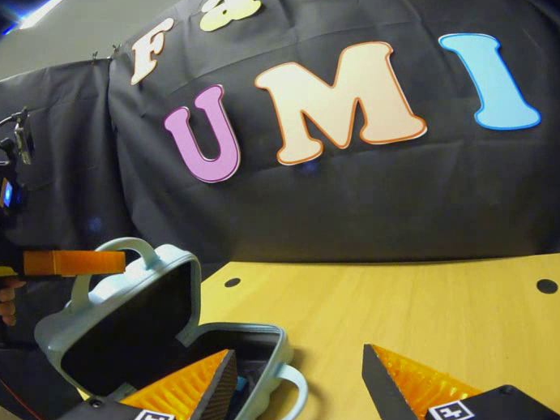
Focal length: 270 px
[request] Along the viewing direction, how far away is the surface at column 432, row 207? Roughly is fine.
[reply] 54 centimeters, roughly.
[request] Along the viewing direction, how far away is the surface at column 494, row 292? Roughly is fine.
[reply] 39 centimeters, roughly.
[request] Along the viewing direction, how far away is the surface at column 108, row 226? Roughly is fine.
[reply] 92 centimeters, roughly.
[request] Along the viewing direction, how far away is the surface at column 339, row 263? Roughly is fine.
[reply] 73 centimeters, roughly.
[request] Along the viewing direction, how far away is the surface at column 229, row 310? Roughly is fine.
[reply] 63 centimeters, roughly.
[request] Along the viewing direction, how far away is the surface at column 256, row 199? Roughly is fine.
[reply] 75 centimeters, roughly.
